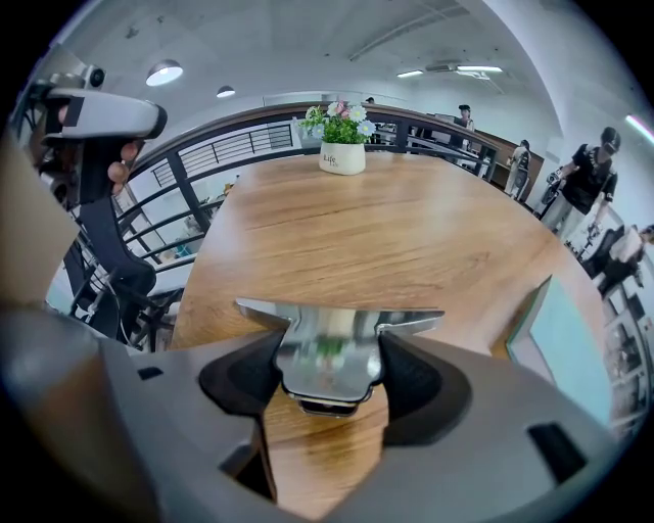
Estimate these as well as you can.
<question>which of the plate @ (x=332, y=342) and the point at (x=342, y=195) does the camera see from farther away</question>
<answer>the point at (x=342, y=195)</answer>
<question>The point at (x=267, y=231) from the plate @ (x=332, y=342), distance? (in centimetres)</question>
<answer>19.1 cm</answer>
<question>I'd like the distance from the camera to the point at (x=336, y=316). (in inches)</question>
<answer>3.9 in</answer>
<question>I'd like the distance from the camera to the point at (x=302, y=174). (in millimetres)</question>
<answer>395 mm</answer>
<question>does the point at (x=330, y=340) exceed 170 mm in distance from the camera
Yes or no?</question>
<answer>no</answer>
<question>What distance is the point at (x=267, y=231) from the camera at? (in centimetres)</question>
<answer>22.2 cm</answer>
